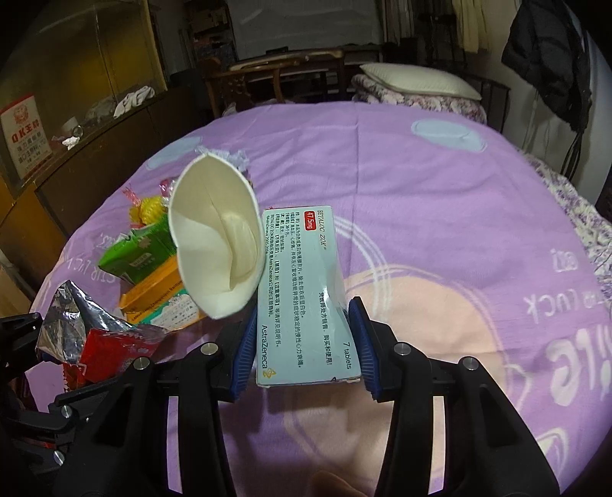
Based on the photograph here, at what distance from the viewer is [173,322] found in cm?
15.9

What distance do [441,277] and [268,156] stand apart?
290 mm

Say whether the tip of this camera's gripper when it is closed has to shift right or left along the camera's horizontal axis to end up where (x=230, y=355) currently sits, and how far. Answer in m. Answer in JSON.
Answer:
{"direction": "left", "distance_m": 0.029}

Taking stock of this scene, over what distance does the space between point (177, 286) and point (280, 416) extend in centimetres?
13.1

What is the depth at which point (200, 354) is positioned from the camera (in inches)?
2.80

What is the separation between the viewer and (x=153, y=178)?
379mm

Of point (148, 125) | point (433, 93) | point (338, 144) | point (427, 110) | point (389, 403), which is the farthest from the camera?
point (433, 93)

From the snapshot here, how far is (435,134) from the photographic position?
0.35 m

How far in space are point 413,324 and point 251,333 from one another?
0.364ft

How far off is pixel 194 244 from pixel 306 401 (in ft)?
0.36

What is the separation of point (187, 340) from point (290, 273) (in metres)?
0.11

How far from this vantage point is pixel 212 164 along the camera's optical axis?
0.11m

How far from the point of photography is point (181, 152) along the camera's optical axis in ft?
1.47

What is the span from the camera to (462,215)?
0.676 ft

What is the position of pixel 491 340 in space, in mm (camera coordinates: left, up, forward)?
(-134, -70, 122)

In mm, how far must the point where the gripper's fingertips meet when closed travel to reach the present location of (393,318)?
63

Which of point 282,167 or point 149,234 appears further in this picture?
point 282,167

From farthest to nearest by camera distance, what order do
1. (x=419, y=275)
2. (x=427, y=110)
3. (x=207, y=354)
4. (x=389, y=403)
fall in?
(x=427, y=110) → (x=419, y=275) → (x=389, y=403) → (x=207, y=354)

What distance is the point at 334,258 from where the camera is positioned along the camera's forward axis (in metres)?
0.12

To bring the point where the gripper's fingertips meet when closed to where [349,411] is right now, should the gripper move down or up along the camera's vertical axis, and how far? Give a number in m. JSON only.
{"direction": "down", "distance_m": 0.061}

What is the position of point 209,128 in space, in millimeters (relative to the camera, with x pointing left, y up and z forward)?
(264, 315, 545)

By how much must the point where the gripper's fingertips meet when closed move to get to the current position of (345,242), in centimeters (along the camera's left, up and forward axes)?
(-3.1, 3.8, 6.9)

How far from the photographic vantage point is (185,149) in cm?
45.7

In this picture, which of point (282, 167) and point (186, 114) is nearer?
point (282, 167)

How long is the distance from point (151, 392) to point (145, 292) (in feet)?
0.46

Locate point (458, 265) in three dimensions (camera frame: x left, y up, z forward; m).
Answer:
(-0.127, -0.018, 0.169)

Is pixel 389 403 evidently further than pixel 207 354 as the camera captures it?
Yes
